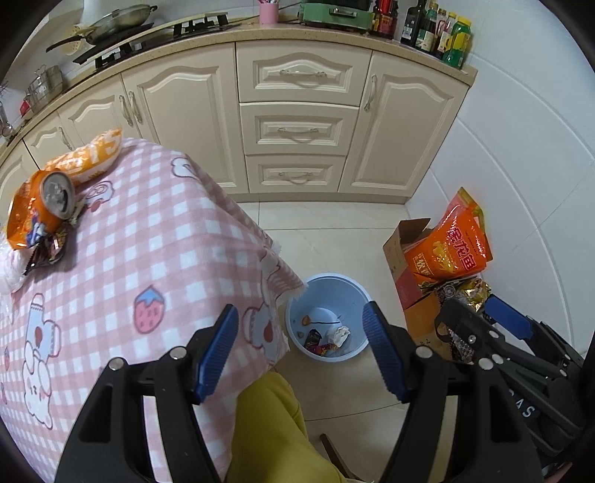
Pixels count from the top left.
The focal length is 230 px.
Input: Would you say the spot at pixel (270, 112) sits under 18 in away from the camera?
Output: No.
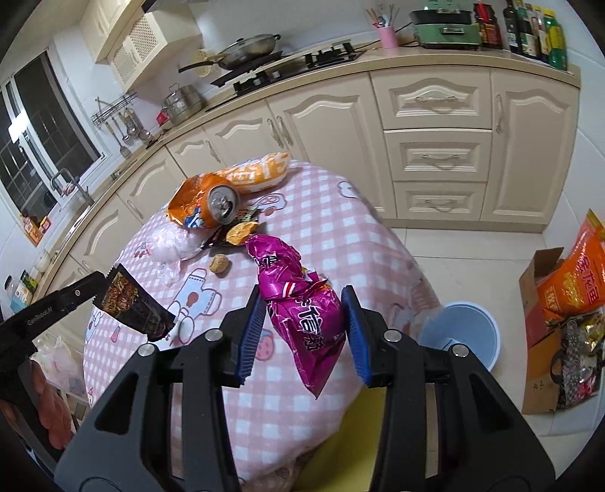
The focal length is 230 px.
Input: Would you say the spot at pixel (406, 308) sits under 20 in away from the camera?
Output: Yes.
